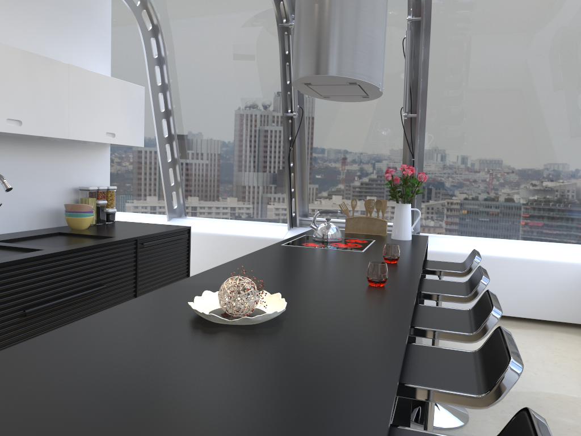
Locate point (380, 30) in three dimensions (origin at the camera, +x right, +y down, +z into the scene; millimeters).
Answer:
(588, -1223, 3292)

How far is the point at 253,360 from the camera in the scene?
1320mm

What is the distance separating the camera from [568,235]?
16.8 ft

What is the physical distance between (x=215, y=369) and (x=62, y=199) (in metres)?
3.20

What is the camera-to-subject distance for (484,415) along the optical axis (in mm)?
2903

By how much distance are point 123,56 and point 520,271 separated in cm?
488

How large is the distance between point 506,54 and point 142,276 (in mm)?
3806

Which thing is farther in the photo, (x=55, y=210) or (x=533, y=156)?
(x=533, y=156)

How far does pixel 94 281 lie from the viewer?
316 cm

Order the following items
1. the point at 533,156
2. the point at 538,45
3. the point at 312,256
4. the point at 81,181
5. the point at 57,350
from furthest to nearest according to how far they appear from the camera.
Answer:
the point at 533,156 > the point at 538,45 > the point at 81,181 > the point at 312,256 > the point at 57,350

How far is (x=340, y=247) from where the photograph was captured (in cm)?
341

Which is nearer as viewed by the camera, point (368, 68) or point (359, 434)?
point (359, 434)

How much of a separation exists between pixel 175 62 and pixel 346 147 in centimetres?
216

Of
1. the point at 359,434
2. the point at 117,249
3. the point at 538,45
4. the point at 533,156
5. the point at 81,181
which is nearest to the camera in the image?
the point at 359,434

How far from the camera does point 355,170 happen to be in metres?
5.52

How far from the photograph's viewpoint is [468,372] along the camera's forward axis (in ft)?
5.25

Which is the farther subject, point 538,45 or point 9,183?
point 538,45

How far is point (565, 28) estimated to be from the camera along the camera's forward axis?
4484 millimetres

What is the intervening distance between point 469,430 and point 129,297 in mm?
2328

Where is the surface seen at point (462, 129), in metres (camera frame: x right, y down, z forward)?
(1.72, -0.89, 5.05)

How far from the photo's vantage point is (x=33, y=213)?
3.69m

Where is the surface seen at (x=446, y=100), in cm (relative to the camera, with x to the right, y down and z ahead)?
(155, -116, 499)

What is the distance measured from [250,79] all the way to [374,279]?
3795mm
